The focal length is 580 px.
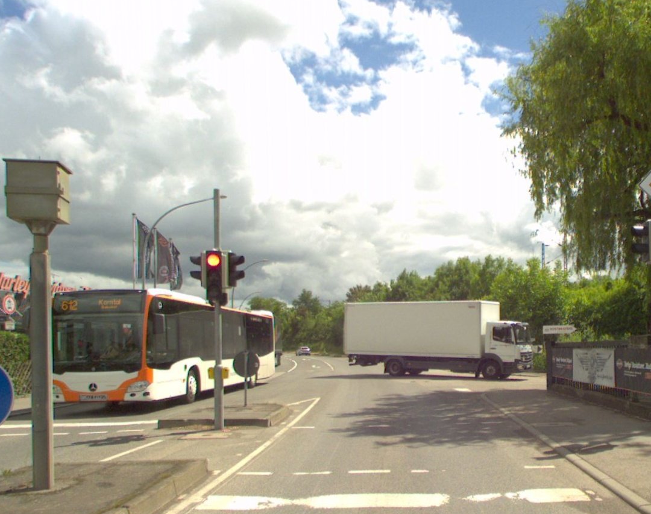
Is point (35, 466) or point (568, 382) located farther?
point (568, 382)

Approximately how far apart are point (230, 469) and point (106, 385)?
25.9 feet

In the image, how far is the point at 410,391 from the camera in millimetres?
17807

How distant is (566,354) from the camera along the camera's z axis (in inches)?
570

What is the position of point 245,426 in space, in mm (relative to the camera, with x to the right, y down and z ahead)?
(-1396, 3028, 10559)

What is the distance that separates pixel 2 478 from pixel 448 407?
9033mm

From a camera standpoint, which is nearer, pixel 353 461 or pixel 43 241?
pixel 43 241

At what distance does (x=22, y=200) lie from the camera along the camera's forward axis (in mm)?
5669

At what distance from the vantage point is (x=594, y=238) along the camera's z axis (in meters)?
18.9

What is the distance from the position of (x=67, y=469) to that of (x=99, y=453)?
2064mm

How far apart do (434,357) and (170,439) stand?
62.9ft

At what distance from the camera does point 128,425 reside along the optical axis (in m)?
11.8

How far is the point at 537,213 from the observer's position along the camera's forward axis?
15.5m

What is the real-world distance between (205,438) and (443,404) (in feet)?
20.5

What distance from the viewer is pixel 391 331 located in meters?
27.7

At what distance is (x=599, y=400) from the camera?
11782 mm

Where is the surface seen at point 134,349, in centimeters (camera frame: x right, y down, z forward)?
(-471, 237, 1545)

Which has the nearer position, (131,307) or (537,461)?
(537,461)

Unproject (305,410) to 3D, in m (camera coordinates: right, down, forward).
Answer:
(-0.42, 3.49, 13.27)

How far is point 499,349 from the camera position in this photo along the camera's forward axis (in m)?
24.5

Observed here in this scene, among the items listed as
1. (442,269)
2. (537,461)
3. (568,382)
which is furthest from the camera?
(442,269)

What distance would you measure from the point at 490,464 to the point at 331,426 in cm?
445

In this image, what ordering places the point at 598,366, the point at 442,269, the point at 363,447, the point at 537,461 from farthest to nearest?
the point at 442,269, the point at 598,366, the point at 363,447, the point at 537,461
